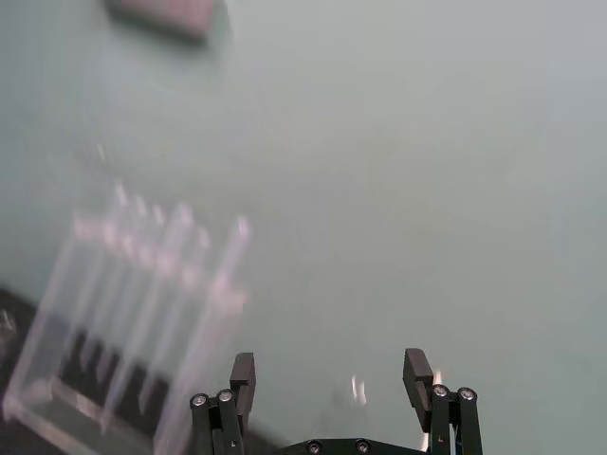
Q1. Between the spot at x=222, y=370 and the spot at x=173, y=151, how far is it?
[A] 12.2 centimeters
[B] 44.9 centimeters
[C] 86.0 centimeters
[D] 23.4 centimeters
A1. [B] 44.9 centimeters

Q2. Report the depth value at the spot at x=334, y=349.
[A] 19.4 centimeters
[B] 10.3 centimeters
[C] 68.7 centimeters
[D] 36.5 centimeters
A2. [C] 68.7 centimeters

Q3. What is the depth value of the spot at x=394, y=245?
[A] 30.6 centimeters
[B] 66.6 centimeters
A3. [B] 66.6 centimeters

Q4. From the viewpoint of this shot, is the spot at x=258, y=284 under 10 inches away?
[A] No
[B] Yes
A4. [A] No

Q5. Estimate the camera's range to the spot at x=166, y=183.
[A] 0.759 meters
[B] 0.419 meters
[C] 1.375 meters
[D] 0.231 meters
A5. [A] 0.759 meters

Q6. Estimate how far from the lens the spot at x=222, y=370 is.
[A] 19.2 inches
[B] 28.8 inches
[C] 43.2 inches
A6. [B] 28.8 inches

